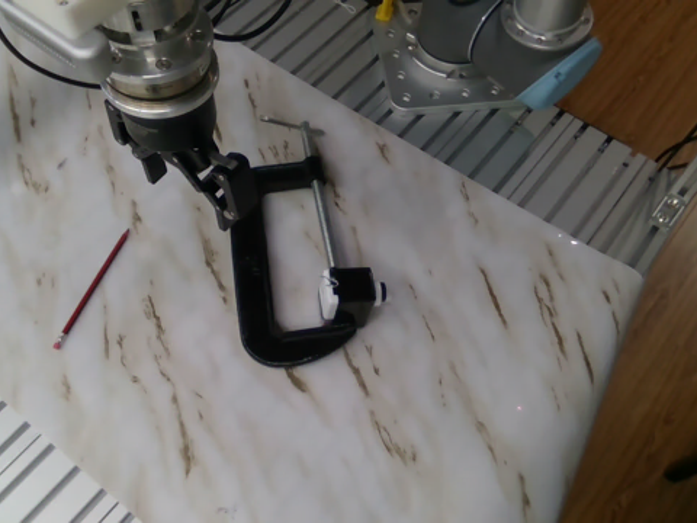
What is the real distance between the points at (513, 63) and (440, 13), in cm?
13.4
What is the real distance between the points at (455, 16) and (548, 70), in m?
0.154
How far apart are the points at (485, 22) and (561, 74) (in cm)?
12.7
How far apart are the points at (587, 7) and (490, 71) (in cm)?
16.1
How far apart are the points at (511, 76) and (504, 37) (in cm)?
5.5
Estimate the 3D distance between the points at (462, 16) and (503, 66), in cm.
9.1
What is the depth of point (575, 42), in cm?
82.8
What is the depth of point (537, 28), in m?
0.815
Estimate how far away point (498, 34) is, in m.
0.878
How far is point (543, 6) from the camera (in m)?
0.785
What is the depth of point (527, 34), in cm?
82.9
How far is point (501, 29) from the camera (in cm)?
86.3
